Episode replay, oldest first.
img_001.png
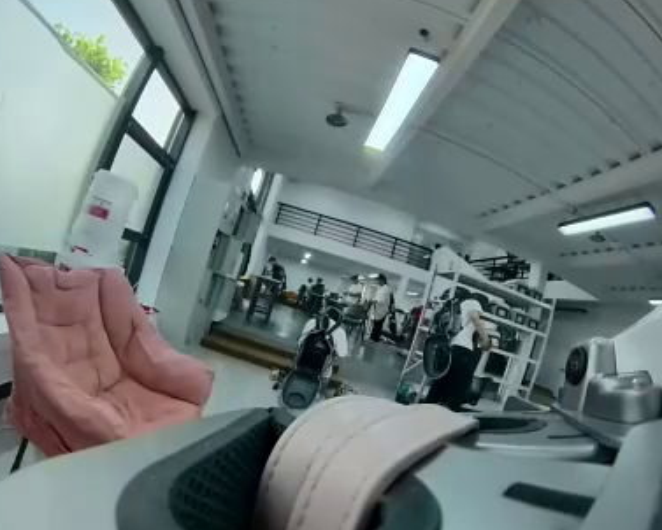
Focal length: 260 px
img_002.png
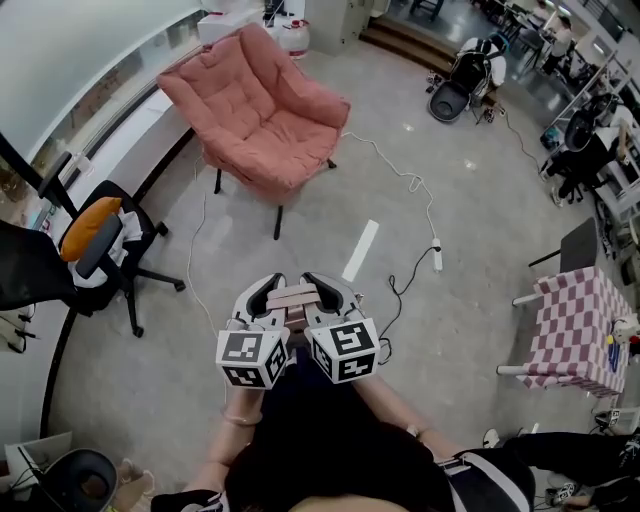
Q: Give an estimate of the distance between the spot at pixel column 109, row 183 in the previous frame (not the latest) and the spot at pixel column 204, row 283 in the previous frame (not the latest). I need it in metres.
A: Roughly 1.60 metres in a straight line.
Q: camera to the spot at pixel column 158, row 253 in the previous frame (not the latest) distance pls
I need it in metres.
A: It's about 2.32 metres away.
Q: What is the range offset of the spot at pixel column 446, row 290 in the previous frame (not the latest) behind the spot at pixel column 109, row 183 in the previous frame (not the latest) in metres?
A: Looks like 2.81 metres.
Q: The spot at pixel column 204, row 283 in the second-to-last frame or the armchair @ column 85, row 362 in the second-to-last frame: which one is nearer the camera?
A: The armchair @ column 85, row 362 in the second-to-last frame, by the look of it.
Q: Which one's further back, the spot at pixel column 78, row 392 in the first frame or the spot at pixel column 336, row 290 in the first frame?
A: The spot at pixel column 336, row 290 in the first frame, I'd say.
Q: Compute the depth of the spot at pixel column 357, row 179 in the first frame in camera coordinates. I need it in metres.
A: The camera is 3.97 metres from the spot at pixel column 357, row 179 in the first frame.
